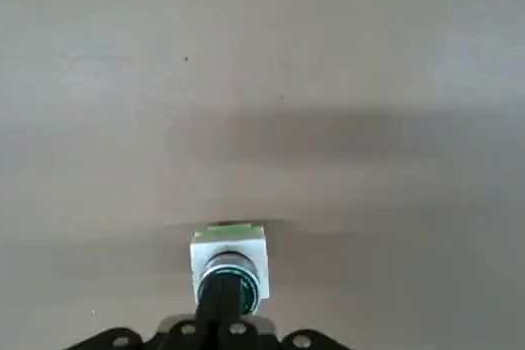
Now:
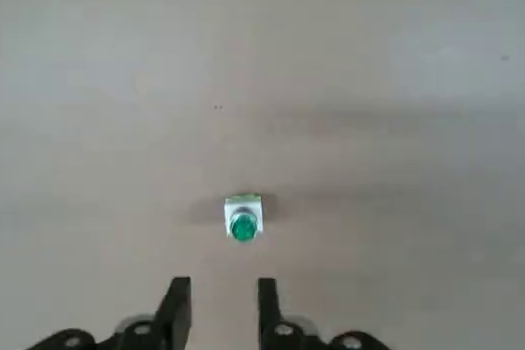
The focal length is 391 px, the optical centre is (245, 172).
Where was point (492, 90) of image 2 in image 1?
out of view
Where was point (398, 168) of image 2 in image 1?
[519, 172]
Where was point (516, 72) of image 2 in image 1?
out of view
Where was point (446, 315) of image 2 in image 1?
out of view
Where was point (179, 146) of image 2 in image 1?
[106, 131]
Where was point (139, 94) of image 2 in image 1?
[25, 28]
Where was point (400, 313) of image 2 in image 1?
out of view
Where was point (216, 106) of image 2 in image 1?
[176, 52]
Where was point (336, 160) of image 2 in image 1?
[406, 158]
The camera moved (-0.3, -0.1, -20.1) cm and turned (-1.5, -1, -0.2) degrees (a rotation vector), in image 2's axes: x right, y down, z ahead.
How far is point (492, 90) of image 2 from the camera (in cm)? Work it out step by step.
Same point in image 1: out of view, so can't triangulate
Estimated depth ≈ 40.6 cm
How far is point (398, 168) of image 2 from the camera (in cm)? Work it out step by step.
Same point in image 1: (519, 172)
Lens distortion: small
Without the rotation = (519, 172) rotated by (1.5, 1, 0.2) degrees = (529, 163)
Disparity in x = 529 - 398 = 131 px
Pixels from centre = 529 - 245 = 284 px
Depth = (focal length · move right - pixels from centre · move ahead) / disparity = (391 · (-0.3) - 284 · (-20.1)) / 131 = (-117.3 - (-5708.4)) / 131 = 5591.1 / 131 = 42.7 cm
